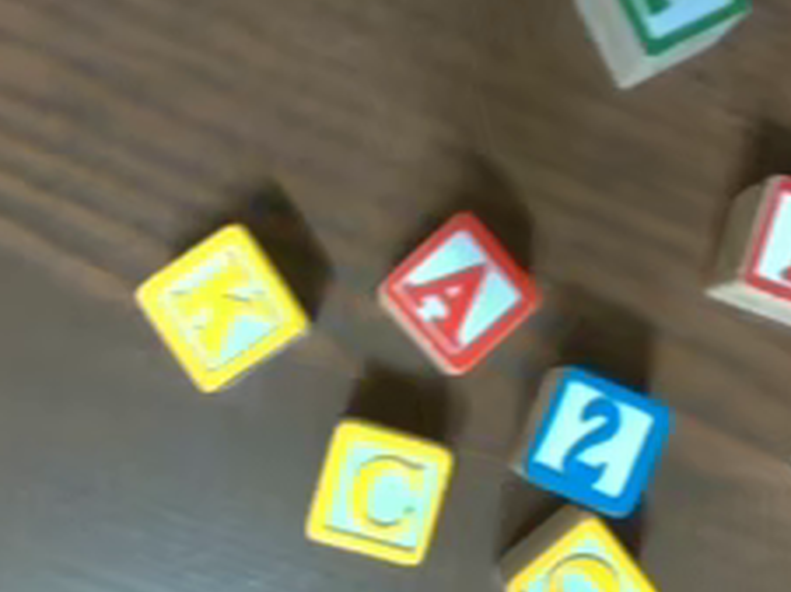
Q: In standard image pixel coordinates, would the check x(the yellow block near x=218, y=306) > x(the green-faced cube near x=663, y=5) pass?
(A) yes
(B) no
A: B
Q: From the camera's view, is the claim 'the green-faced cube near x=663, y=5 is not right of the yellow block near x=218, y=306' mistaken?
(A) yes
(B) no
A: A
